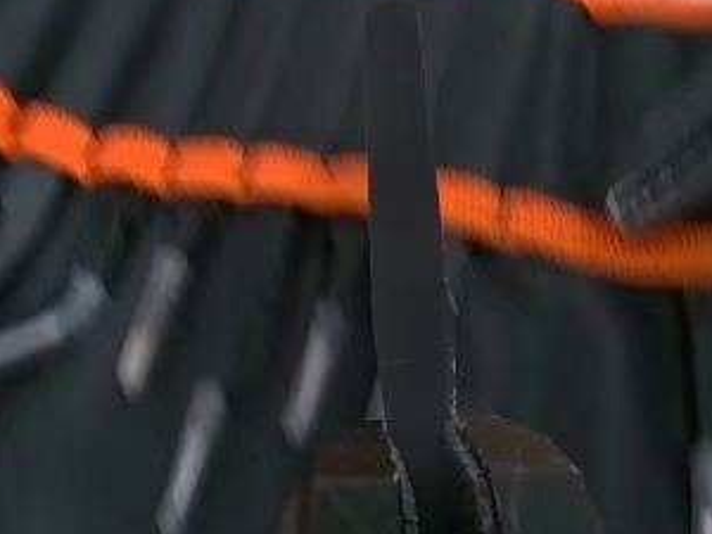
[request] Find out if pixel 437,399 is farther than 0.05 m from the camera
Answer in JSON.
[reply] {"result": true}
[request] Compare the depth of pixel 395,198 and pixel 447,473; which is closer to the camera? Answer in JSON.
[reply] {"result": "pixel 447,473"}
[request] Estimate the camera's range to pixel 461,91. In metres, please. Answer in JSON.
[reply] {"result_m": 0.178}
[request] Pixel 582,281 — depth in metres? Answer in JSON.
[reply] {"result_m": 0.159}
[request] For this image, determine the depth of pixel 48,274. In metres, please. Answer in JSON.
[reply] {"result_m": 0.156}
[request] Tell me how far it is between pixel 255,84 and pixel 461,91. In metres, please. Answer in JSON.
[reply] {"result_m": 0.039}
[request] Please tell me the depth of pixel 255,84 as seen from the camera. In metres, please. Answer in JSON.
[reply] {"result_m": 0.180}
